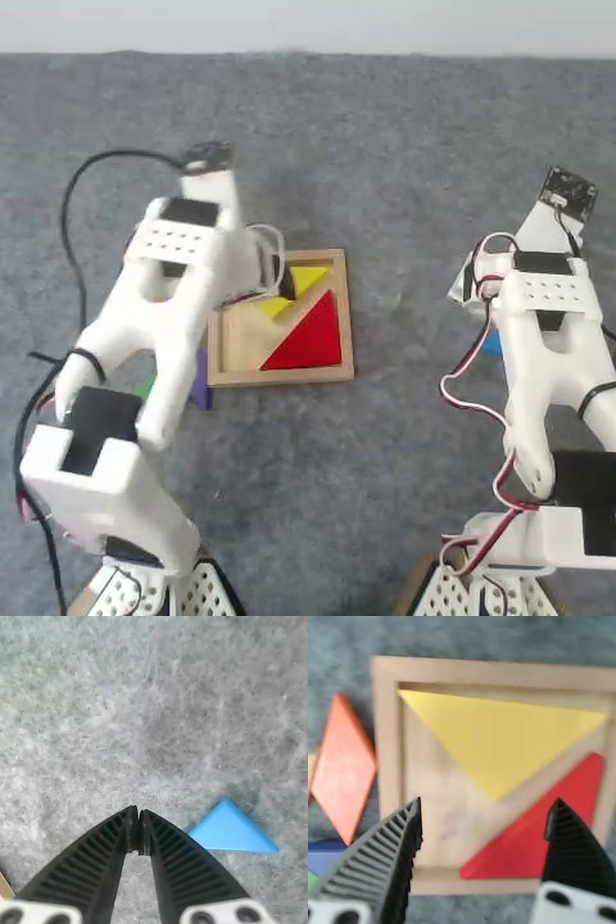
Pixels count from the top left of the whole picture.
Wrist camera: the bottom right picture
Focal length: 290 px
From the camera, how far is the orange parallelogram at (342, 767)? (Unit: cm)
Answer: ~13.3 cm.
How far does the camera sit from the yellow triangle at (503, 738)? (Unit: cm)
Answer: ~13.8 cm.
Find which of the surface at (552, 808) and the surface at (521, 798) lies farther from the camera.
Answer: The surface at (521, 798).
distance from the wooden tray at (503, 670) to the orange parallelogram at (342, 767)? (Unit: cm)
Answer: ~8.5 cm.
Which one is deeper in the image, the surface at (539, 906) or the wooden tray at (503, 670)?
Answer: The wooden tray at (503, 670).
